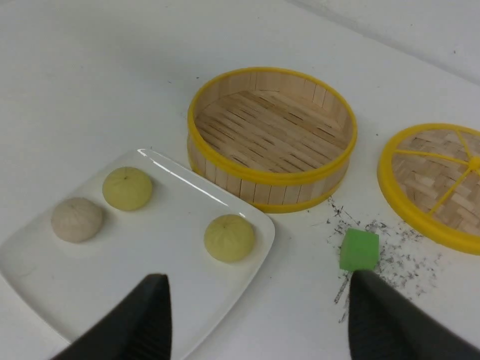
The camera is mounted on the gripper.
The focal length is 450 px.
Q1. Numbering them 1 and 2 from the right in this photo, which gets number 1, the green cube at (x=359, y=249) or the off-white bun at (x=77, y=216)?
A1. The green cube.

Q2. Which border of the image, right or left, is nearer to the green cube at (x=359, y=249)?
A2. Right.

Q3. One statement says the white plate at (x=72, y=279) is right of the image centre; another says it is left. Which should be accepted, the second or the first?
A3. The second.

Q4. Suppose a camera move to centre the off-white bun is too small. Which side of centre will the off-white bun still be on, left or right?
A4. Left.

